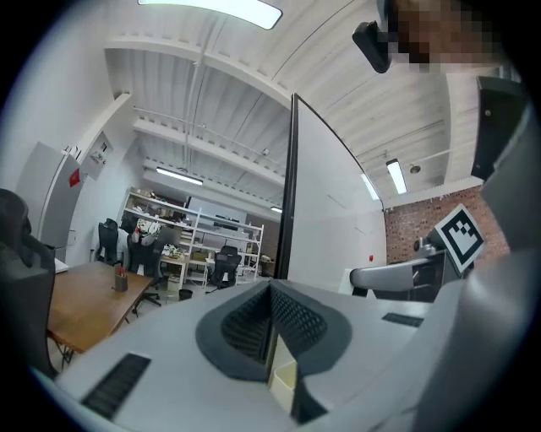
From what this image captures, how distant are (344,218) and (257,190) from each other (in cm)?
432.4

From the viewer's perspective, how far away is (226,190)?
4470 millimetres

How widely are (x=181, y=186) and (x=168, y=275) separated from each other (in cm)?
286.6

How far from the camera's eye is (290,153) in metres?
0.311

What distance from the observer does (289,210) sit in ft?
0.881

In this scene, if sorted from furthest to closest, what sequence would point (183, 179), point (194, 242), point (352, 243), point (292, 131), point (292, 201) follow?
1. point (194, 242)
2. point (183, 179)
3. point (352, 243)
4. point (292, 131)
5. point (292, 201)

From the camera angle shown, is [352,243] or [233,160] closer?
[352,243]

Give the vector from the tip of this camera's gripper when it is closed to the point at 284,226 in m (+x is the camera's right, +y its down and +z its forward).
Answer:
(0.018, -0.029, 0.144)

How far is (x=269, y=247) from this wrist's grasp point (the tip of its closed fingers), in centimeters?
575.8

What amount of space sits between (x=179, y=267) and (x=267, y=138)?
13.273 ft

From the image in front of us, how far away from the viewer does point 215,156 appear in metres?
2.588

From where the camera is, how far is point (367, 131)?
170.2 cm

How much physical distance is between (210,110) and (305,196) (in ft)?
8.340

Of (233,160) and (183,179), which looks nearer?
(233,160)

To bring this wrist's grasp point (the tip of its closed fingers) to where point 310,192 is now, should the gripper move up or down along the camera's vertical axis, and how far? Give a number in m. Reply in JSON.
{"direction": "up", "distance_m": 0.111}

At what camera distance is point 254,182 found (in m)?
4.101

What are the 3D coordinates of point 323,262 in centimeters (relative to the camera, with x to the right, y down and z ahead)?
(13.7, 12.9, 31.2)

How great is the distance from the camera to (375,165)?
2.434 metres

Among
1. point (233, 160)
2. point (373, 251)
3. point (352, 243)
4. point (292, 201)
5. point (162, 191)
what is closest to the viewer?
point (292, 201)

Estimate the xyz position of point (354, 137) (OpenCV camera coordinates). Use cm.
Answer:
(154.3, -142.8, 192.0)

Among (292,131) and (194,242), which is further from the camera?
(194,242)

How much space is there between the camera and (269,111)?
5.710 ft

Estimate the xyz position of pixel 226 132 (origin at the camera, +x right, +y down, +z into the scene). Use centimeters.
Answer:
(-89.0, -164.2, 220.3)

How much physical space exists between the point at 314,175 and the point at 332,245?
21.8 centimetres

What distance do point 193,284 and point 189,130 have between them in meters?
3.795

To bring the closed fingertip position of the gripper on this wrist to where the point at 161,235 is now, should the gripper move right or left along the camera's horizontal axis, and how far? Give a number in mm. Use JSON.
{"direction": "left", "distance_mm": 2764}

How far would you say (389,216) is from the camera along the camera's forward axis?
3130mm
